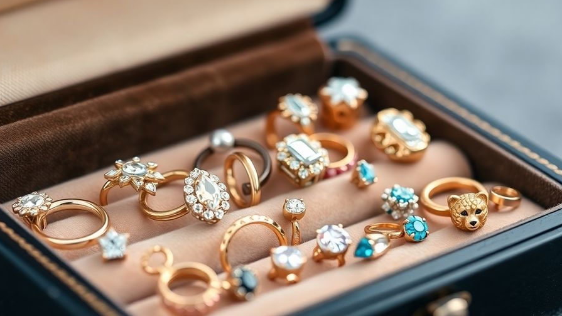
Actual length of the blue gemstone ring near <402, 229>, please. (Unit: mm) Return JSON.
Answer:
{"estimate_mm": 18}
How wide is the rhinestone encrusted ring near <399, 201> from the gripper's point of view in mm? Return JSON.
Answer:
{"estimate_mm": 11}
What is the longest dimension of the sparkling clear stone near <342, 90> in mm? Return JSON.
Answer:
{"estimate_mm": 12}
